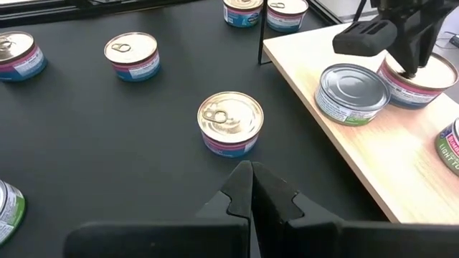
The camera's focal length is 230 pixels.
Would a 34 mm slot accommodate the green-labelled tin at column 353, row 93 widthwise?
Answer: nope
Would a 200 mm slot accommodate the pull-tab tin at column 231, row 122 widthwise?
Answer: yep
